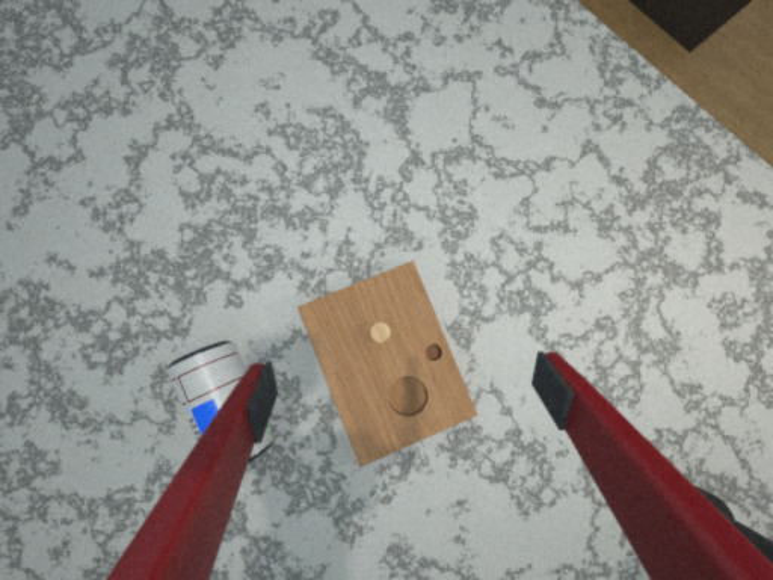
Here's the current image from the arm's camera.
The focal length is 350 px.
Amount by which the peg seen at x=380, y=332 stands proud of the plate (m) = 0.011 m
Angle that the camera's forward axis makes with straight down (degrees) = 6 deg
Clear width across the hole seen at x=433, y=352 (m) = 0.019 m
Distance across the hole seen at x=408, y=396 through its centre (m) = 0.045 m
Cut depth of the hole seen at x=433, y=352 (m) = 0.020 m
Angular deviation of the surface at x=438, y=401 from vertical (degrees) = 90 deg
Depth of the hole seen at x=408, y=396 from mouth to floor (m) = 0.014 m
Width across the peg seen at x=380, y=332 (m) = 0.022 m
